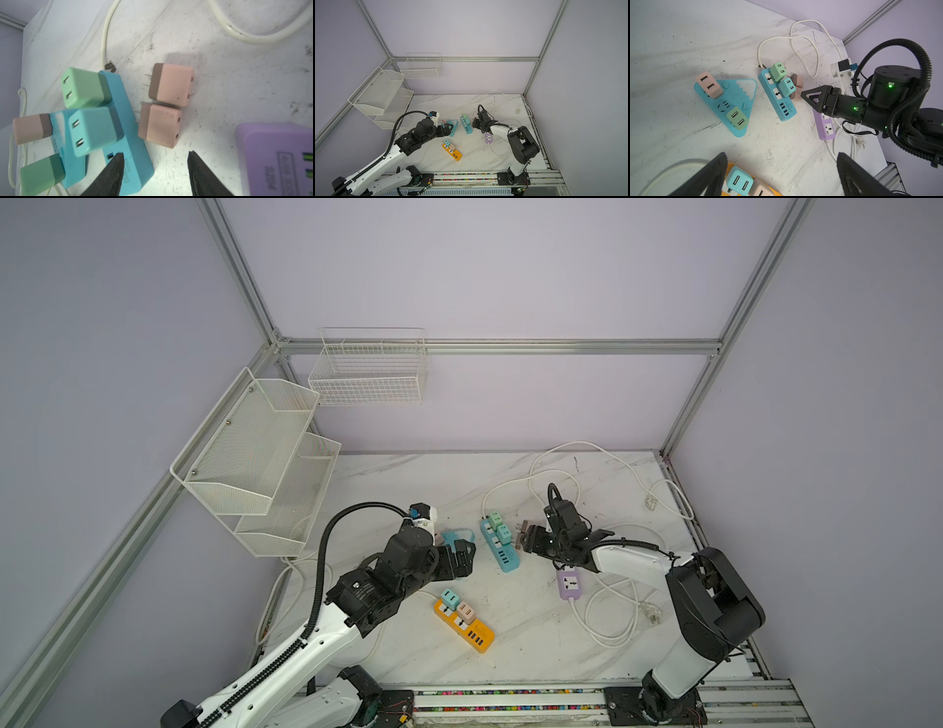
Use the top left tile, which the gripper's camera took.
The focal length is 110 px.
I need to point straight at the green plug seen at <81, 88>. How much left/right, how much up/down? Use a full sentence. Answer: The in-plane displacement between the gripper axis and the green plug seen at <81, 88> amounts to 7.8 centimetres to the left and 3.9 centimetres up.
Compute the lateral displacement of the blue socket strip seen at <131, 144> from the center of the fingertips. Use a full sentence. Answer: The horizontal offset in the image from the tool tip to the blue socket strip seen at <131, 144> is 2.8 centimetres to the left.
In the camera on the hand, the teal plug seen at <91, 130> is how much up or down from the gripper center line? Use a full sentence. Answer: The gripper's vertical error to the teal plug seen at <91, 130>, expressed in its own frame, is 1.0 centimetres up.
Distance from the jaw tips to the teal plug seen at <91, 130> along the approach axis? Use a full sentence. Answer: The forward offset of the teal plug seen at <91, 130> from the gripper's fingertips along the approach axis is 1.9 centimetres.
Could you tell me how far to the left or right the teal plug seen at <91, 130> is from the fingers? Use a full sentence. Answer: To line the gripper up with the teal plug seen at <91, 130>, it needs to move 6.0 centimetres to the left.
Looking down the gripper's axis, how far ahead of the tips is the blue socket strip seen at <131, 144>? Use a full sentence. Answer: The approach-axis offset between the TCP and the blue socket strip seen at <131, 144> is 3.7 centimetres.
